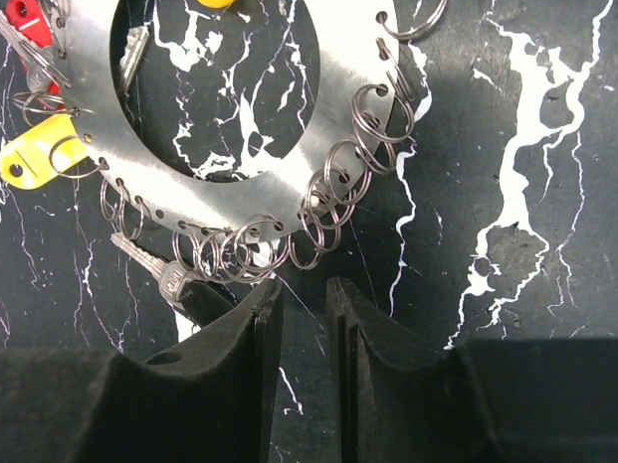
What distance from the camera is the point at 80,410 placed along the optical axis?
0.03 metres

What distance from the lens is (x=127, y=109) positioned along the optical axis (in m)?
0.17

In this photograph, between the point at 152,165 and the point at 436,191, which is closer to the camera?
the point at 436,191

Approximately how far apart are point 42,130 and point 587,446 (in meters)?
0.21

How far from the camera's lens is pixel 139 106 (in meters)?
0.17

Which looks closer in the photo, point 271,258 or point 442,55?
point 442,55

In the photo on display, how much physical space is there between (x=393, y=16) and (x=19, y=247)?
8.87 inches

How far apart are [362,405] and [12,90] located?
215mm

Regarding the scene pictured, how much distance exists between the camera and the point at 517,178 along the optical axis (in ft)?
0.43

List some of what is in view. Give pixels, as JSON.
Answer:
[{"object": "keyring", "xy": [332, 90]}]

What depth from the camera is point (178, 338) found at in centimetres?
20.1

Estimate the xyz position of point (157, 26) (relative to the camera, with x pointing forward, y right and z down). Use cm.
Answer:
(15.6, -6.0, -8.2)

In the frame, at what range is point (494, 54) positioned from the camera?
0.406ft

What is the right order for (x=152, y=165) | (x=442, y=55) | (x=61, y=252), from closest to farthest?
(x=442, y=55) → (x=152, y=165) → (x=61, y=252)

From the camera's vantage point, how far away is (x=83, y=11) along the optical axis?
0.15 m

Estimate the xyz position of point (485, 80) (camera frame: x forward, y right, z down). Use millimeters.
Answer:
(127, 58, -49)

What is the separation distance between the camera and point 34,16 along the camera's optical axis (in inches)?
6.70

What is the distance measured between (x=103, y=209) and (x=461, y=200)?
160 mm
